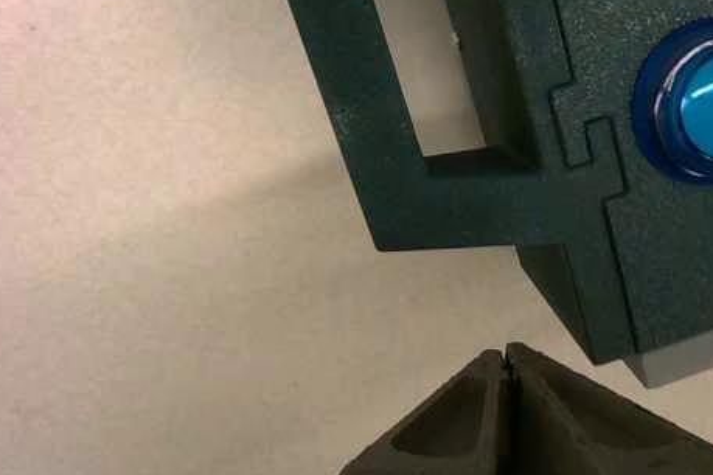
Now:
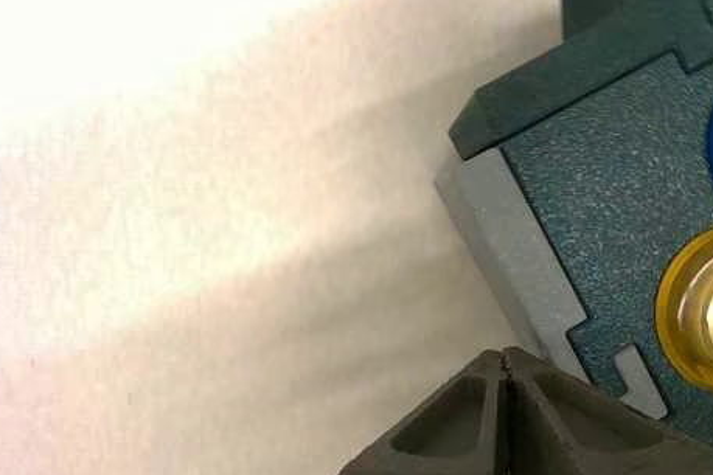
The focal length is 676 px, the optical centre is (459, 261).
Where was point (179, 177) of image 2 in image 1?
out of view
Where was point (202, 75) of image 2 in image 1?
out of view
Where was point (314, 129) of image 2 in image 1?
out of view
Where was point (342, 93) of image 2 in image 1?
out of view
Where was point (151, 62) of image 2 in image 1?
out of view
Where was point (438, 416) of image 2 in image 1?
on the gripper
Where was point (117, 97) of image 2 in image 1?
out of view
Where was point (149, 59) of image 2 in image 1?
out of view
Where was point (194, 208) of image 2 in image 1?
out of view
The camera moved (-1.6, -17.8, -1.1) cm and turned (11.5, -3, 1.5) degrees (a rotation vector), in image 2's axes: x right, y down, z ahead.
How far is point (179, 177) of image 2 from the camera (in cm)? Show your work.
In image 1: out of view, so can't triangulate
Depth ≈ 19.6 cm
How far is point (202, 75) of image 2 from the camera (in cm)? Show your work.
In image 1: out of view, so can't triangulate
Depth ≈ 19.4 cm
